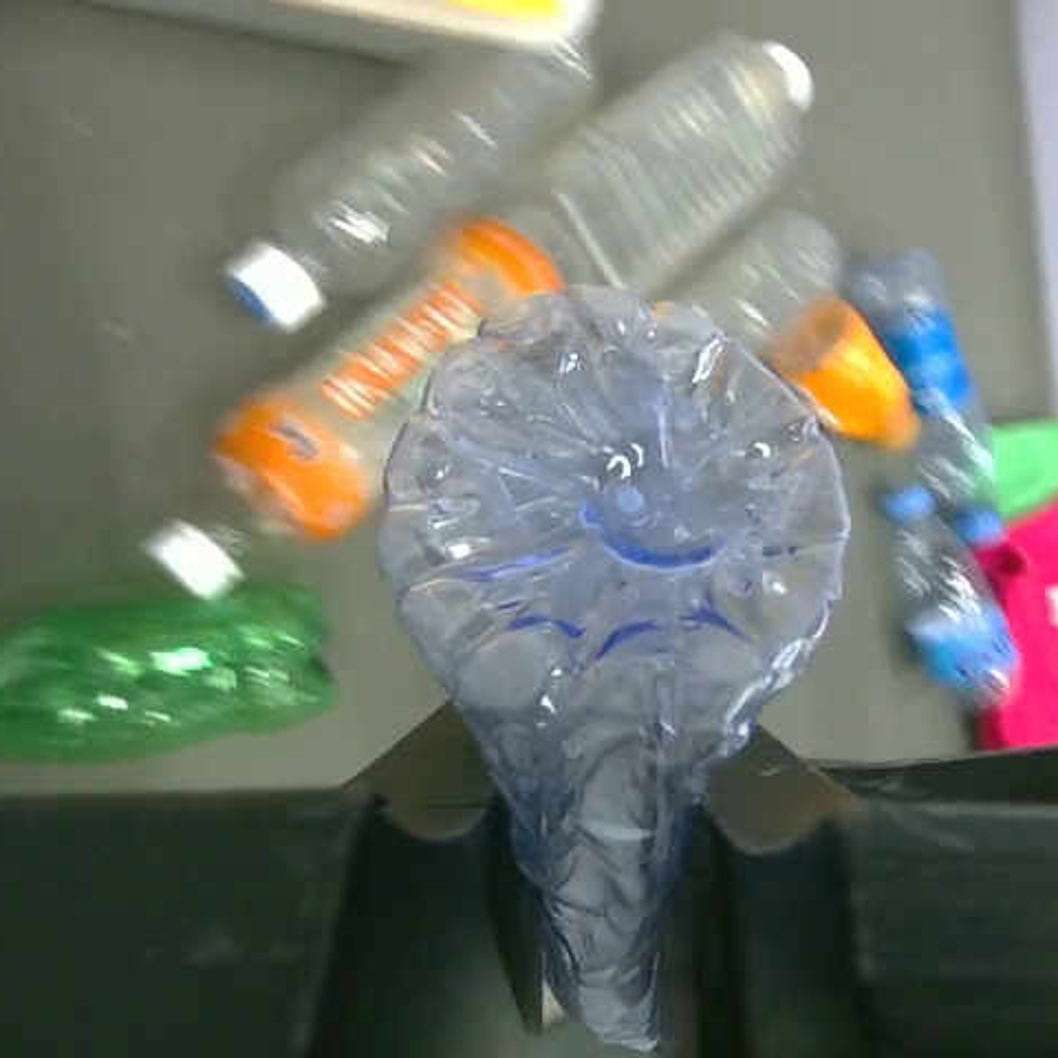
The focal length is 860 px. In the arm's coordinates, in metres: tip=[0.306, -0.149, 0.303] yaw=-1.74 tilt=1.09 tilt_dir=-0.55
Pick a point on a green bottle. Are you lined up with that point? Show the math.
Green bottle: pixel (93, 684)
Where the gripper would land if it went straight down: (273, 625)
Error right in the image ≈ -0.061 m
Error up in the image ≈ -0.021 m
Image right, in the arm's axes = (cos(yaw), sin(yaw)) = (cos(-1.74), sin(-1.74)) = (-0.168, -0.986)
Image up, in the arm's axes = (-sin(yaw), cos(yaw)) = (0.986, -0.168)
Move = error right × image right + error up × image up = -0.061 × (-0.168, -0.986) + (-0.021) × (0.986, -0.168) = (-0.010, 0.064) m
Goal = tip + move = (0.306, -0.149) + (-0.010, 0.064) = (0.296, -0.085) m
Length of the move = √((-0.010)² + 0.064²) = 0.065 m
Lined up (within 0.02 m)? 0.065 ≥ 0.02, so no
